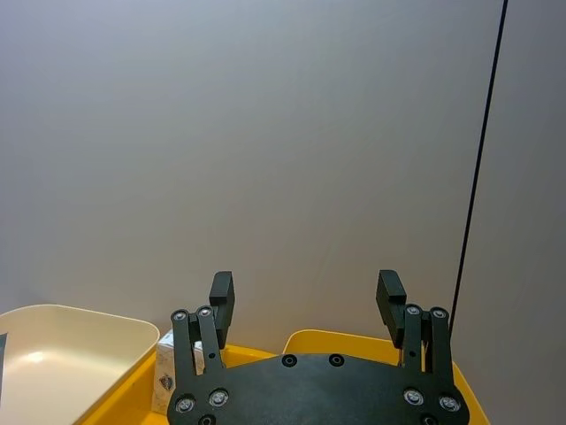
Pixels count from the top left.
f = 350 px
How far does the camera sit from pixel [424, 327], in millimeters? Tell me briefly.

Pixel [424, 327] is at a depth of 143 mm.

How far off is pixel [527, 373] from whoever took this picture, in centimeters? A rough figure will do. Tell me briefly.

The estimated depth of pixel [527, 373] from the camera is 42 cm.

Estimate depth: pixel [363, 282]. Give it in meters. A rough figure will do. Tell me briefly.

The camera is separated from pixel [363, 282] by 0.45 m.

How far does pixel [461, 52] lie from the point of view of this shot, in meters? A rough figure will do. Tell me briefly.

Pixel [461, 52] sits 0.38 m from the camera.

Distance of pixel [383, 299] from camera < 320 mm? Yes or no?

Yes

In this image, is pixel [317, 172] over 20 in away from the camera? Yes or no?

No

